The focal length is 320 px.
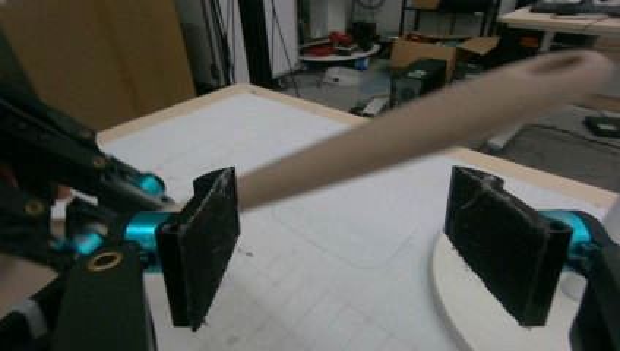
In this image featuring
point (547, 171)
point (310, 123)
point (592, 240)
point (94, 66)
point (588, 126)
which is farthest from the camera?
point (588, 126)

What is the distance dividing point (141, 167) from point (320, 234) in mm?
280

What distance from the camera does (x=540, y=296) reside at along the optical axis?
6.6 cm

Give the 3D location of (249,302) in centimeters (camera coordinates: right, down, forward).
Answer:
(-4.9, 10.3, 26.0)

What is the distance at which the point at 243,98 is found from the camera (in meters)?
0.64

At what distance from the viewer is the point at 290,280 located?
27.5cm

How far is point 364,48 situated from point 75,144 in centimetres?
295.9

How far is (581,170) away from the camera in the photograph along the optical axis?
145.0 cm

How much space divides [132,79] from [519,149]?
1.94 m

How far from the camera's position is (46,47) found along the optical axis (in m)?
1.21

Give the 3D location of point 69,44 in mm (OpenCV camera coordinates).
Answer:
(-955, -525, 1254)

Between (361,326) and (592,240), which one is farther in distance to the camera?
(361,326)

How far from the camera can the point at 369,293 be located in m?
0.26

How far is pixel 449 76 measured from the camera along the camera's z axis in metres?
2.01

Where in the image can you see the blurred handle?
[440,123]

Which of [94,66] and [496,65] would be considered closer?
[94,66]

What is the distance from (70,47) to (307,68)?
198.2 cm

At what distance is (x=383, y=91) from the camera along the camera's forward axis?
243.7cm
